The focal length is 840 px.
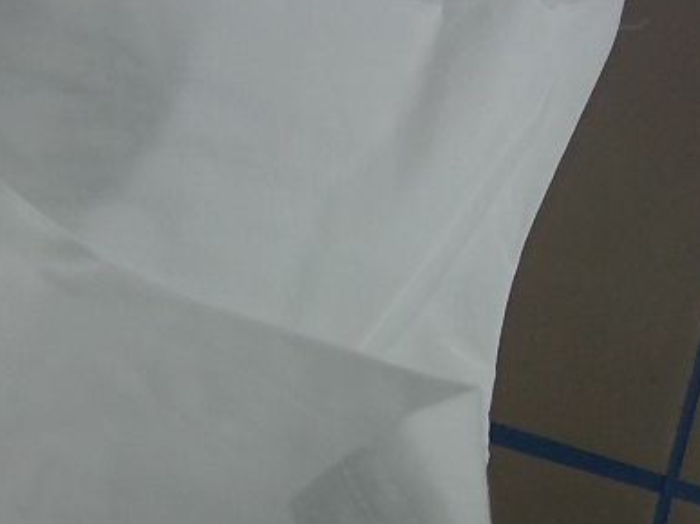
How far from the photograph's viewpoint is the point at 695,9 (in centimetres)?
44.3

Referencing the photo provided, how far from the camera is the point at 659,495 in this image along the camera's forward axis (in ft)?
1.448

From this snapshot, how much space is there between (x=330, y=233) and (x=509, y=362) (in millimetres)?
112

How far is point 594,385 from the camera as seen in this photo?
41.6 cm

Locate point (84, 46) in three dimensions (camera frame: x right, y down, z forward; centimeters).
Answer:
(-9.0, -7.4, 29.9)

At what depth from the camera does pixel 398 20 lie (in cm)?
35.6

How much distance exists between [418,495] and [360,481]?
0.054 ft

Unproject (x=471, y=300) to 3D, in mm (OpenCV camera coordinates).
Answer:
(54, 17, 372)

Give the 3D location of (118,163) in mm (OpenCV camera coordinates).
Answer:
(-80, -34, 304)

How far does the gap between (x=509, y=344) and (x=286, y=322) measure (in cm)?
11.5

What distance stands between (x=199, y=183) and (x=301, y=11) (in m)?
0.080

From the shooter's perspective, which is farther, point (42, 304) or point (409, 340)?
point (409, 340)

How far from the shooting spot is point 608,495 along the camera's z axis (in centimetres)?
42.3

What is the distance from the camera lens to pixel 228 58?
0.322 metres

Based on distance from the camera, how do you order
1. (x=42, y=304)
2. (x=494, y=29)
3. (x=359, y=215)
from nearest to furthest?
(x=42, y=304) < (x=359, y=215) < (x=494, y=29)

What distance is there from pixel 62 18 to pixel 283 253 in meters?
0.111

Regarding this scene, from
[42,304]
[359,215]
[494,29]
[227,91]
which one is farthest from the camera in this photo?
[494,29]

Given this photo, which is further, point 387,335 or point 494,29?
point 494,29

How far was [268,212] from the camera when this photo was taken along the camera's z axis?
32.9 cm

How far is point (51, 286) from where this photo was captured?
0.292 metres

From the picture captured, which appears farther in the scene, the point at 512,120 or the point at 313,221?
the point at 512,120

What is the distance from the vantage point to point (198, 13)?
1.040 feet

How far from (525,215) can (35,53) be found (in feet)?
0.704
